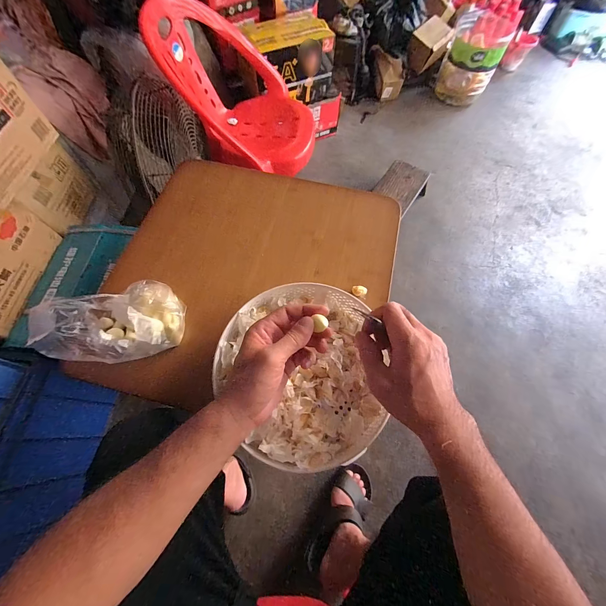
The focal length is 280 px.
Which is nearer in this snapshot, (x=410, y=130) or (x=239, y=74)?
(x=239, y=74)

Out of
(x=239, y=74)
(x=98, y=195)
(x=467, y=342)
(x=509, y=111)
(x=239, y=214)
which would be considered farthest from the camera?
(x=509, y=111)

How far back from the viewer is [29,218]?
1.951 feet

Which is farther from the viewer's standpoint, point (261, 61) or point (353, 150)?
point (353, 150)

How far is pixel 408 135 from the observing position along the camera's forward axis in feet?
4.47

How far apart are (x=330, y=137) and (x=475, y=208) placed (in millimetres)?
744

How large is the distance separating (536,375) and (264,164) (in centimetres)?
107.5

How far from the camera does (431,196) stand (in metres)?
1.19

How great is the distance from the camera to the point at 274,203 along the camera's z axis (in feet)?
1.81

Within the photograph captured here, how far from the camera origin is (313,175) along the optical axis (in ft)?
4.14

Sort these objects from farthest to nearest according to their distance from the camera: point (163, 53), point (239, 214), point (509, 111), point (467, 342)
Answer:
point (509, 111), point (467, 342), point (163, 53), point (239, 214)

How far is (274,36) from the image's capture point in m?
1.00

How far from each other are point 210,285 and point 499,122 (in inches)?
71.81

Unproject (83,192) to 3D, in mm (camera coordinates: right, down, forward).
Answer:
(-598, -300, 750)

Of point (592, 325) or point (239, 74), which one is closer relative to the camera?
point (592, 325)

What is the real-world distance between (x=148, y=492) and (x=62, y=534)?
2.72 inches

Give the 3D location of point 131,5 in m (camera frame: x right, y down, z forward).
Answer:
(-0.484, -0.837, 0.776)

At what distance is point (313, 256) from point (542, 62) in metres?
2.47

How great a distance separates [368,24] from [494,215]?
107.3 cm

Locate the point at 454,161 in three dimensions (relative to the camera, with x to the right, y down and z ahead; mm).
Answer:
(715, -671, 1302)

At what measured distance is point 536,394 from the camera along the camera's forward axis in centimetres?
83.9

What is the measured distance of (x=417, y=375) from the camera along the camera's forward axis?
248 millimetres

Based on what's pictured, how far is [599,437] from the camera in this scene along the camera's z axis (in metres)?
0.80
